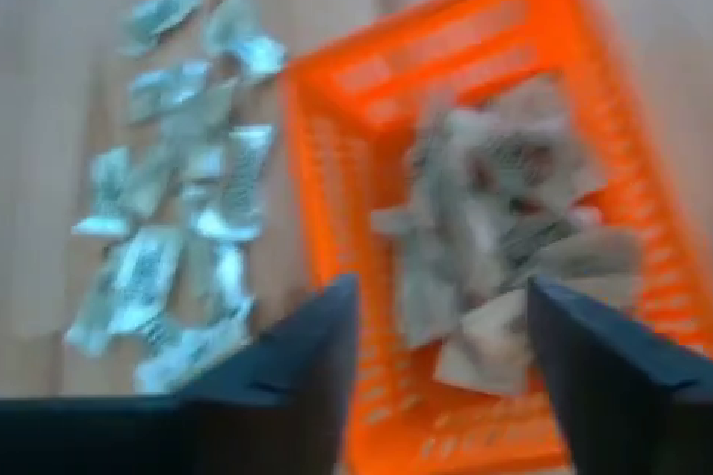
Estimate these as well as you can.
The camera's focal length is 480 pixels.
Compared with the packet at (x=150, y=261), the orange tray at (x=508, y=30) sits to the right in the photo.
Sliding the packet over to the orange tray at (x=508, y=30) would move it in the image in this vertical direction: up.
